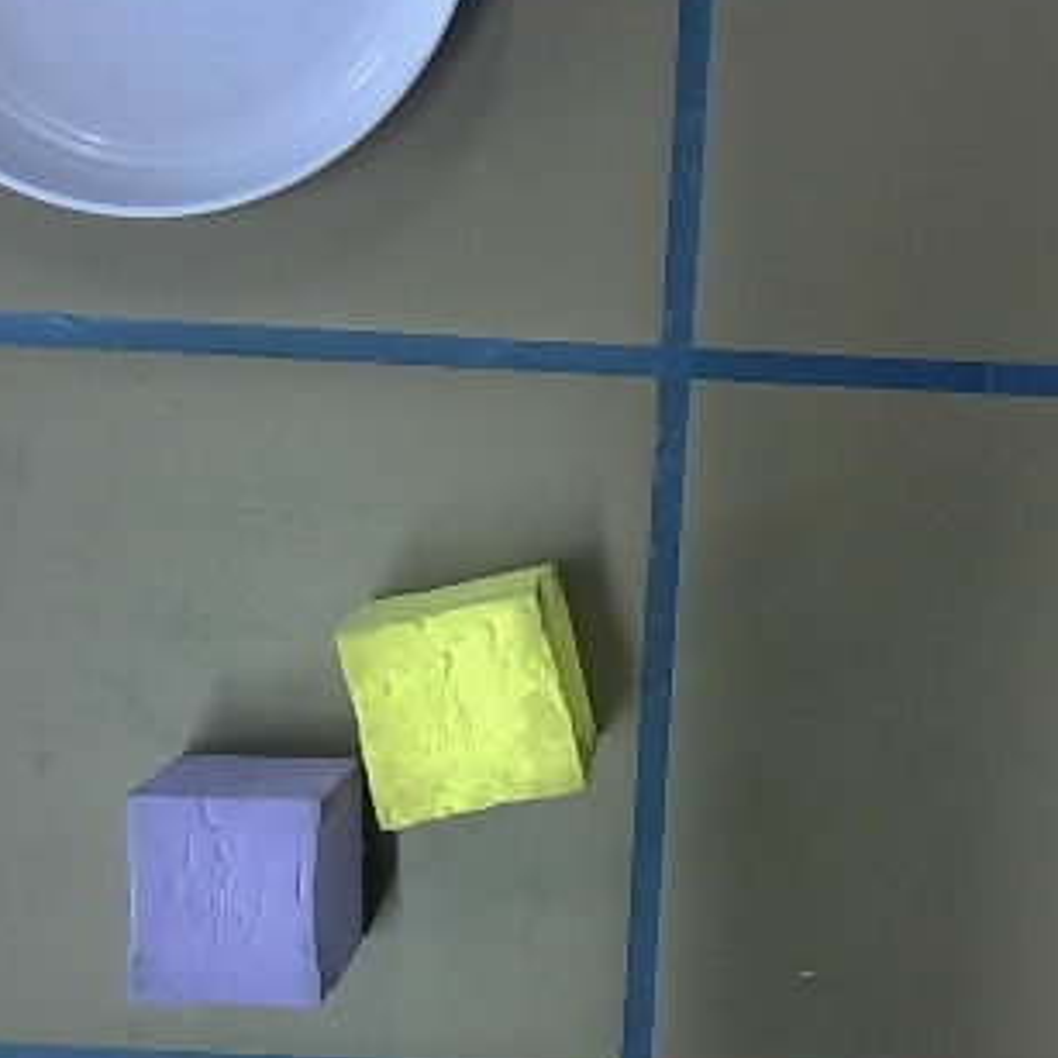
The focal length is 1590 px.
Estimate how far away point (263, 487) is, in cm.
50.6
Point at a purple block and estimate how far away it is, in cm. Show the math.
Position in the image: (246, 849)
Endpoints: (241, 1000), (247, 759)
Size in pixels = √((247 − 241)² + (1000 − 759)²) = 241 px
True size ≈ 7.2 cm
Depth = focal length × true size ÷ size in pixels = 1590 × 7.2 ÷ 241 = 47.5 cm
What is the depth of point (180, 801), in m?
0.46
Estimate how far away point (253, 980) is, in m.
0.46
